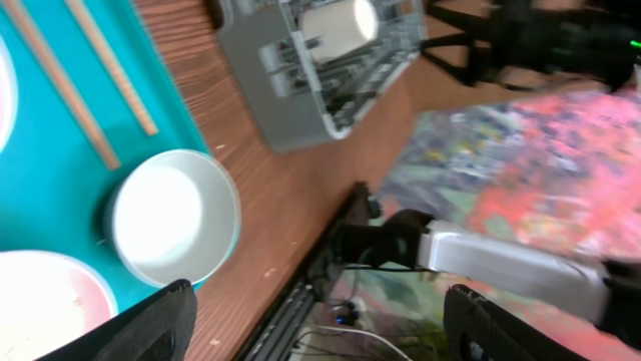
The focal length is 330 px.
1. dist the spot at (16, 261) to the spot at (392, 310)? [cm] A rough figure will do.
Around 149 centimetres.
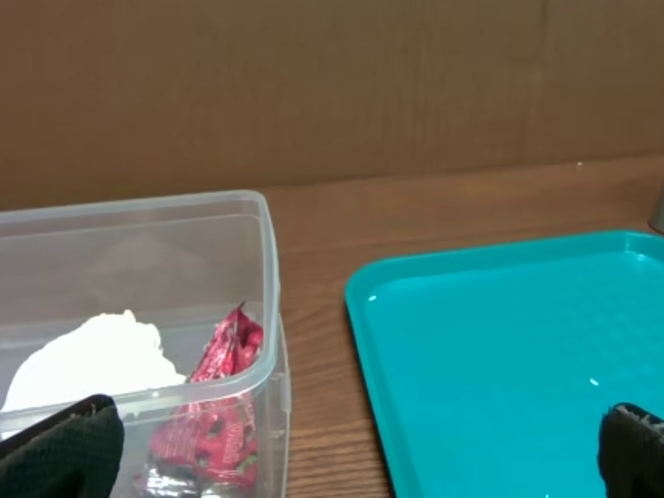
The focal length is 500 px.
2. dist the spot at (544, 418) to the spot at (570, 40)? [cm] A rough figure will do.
Around 46 centimetres.
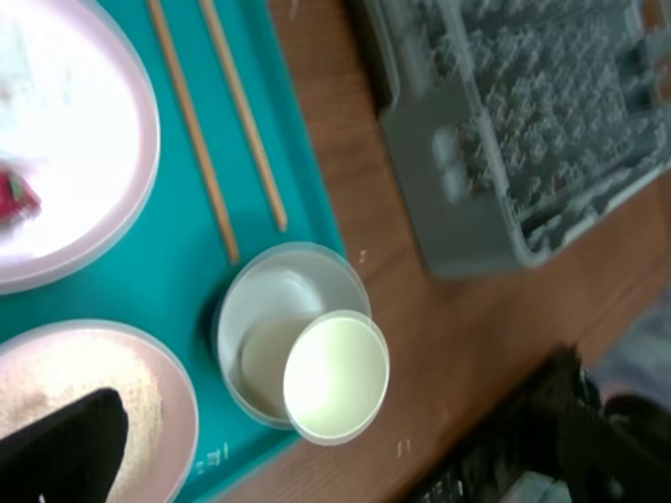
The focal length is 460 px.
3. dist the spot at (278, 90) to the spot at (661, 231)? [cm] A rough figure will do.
Around 75 centimetres.
